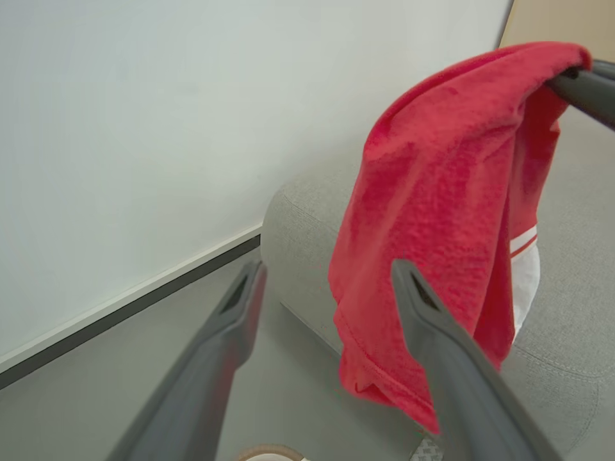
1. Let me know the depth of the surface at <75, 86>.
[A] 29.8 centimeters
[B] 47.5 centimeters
B
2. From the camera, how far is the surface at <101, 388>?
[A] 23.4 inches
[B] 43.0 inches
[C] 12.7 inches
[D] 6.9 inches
A
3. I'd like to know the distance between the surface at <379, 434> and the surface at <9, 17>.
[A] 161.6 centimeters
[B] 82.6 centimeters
B
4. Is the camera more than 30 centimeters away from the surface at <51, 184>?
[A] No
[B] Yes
B
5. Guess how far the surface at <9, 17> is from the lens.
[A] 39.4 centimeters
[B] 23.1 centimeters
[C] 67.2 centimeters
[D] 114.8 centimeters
A
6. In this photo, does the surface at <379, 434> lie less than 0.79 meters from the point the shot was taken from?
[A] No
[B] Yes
B
